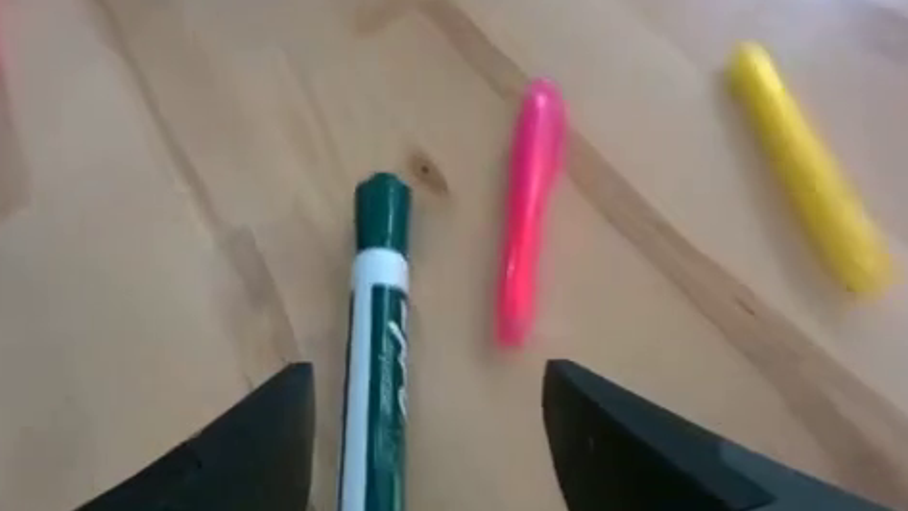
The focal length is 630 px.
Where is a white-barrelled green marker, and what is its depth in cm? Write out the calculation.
Position in the image: (377, 389)
Opposite edges: (344, 394), (407, 395)
Span in pixels = √((407 - 344)² + (395 - 394)²) = 63 px
Physical span ≈ 1.6 cm
Distance = focal length × physical span / span in pixels = 630 × 1.6 / 63 = 16.0 cm
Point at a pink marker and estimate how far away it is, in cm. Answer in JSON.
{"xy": [526, 206], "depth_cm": 18.6}
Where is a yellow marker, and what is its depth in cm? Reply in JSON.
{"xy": [811, 166], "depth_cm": 16.9}
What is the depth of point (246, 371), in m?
0.192
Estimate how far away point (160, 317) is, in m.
0.207
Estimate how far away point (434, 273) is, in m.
0.191
